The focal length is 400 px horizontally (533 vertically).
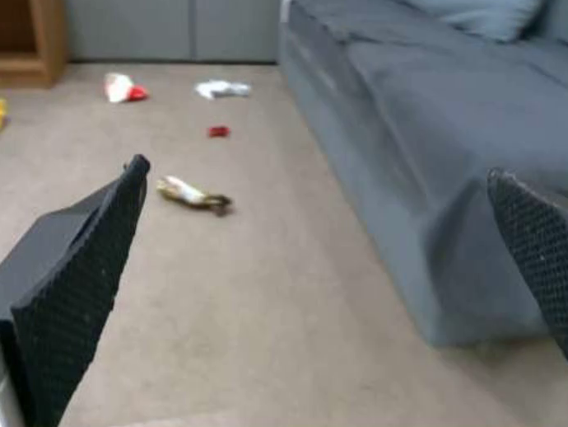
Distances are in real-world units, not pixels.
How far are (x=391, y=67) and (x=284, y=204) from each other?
371 millimetres

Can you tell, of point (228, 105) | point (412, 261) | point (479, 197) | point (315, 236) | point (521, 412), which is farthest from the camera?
point (228, 105)

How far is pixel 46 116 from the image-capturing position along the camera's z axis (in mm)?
1332

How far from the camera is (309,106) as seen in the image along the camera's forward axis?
53.03 inches

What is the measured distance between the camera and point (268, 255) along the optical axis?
86.0cm

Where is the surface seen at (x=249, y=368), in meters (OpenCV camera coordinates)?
(-0.053, 0.181, 0.647)

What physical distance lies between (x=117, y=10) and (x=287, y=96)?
0.80 m

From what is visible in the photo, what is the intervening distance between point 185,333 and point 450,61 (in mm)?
682

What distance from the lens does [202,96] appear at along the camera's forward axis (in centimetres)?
155.9

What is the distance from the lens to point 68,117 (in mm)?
1332

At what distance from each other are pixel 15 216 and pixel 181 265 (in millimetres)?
418

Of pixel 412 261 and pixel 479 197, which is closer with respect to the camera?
pixel 479 197

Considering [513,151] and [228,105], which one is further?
[228,105]

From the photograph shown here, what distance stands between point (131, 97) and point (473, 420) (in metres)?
1.33

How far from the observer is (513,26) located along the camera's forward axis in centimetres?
108.4

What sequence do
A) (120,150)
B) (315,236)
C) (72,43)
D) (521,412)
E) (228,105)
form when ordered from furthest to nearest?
(72,43) → (228,105) → (120,150) → (315,236) → (521,412)

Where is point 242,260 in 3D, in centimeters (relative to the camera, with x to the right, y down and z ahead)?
(-8.5, 7.0, 84.5)

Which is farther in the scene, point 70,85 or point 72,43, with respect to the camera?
point 72,43

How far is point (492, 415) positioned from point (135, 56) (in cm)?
172.8

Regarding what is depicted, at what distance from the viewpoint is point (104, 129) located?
1285mm

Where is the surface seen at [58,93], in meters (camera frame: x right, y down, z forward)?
(-0.831, -0.333, 1.490)

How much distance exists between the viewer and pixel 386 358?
2.219 feet

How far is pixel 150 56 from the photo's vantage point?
5.993ft
